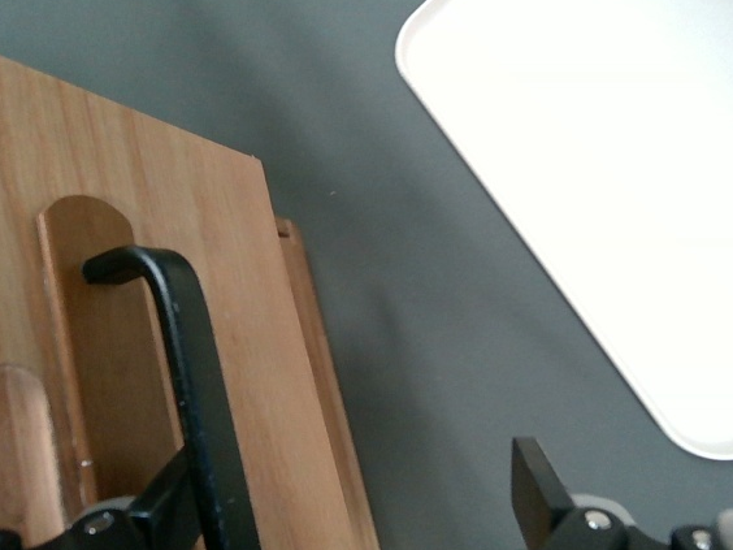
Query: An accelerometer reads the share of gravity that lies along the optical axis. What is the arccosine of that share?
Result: 26°
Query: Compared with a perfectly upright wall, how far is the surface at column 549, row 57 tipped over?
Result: 90°
